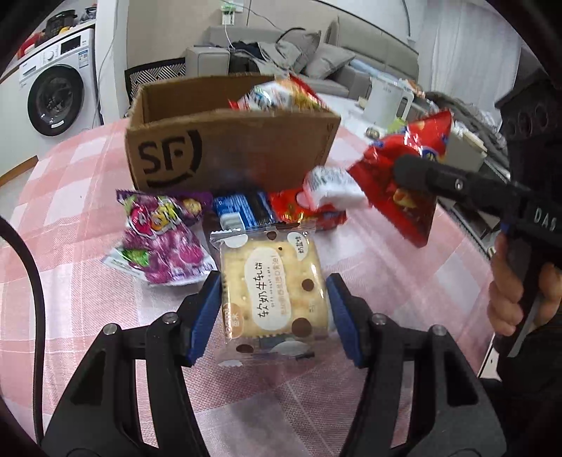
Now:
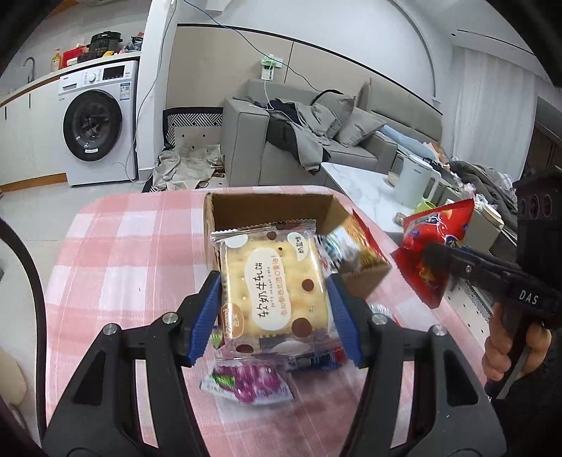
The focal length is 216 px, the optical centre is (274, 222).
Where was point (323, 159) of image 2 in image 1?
hidden
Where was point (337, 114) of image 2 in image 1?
[302, 48]
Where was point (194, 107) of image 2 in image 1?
[155, 61]
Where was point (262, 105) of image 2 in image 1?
[224, 47]
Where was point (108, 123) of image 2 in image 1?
[71, 95]
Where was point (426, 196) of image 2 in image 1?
[399, 116]
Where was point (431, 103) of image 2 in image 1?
[406, 42]
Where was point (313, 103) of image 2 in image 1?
[277, 41]
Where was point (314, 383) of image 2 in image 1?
hidden
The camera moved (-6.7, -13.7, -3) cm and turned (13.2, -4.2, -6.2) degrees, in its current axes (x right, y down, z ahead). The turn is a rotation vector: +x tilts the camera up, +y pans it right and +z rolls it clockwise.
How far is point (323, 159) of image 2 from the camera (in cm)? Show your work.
Match in image 1: hidden, so can't triangulate
Depth by eye: about 172.6 cm
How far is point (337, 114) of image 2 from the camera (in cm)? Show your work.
Match in image 1: (302, 48)
Lens distortion: too large to triangulate
Depth by eye: about 188.8 cm
